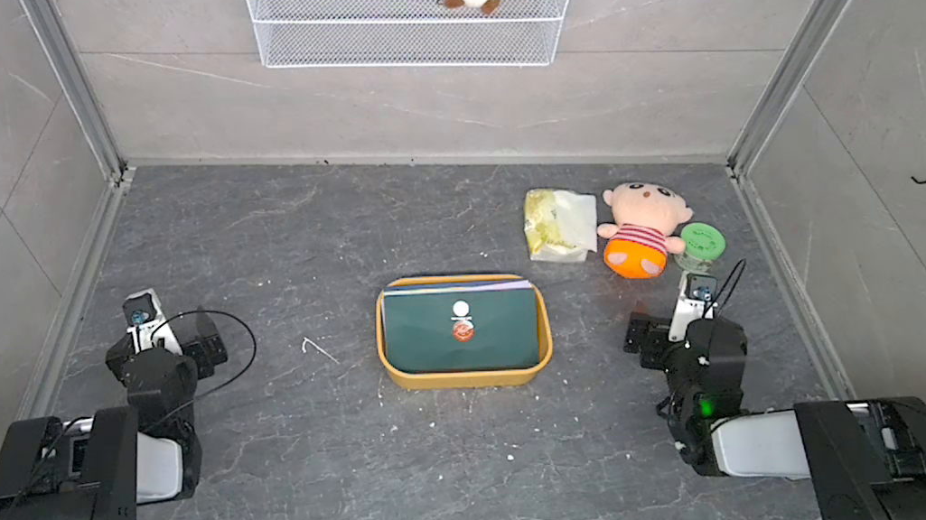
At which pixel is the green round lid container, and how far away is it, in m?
(705, 244), 1.049 m
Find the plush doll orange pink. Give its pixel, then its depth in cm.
(640, 240), 104.3 cm
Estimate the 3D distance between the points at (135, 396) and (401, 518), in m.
0.368
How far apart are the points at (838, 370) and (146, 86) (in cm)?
120.9
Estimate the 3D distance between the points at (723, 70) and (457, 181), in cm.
48.7
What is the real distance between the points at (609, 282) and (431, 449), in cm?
40.2
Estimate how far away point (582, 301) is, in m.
1.043
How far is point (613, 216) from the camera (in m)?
1.096
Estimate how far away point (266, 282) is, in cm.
106.4
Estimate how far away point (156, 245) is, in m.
1.117
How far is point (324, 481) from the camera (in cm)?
86.2
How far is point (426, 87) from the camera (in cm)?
114.3
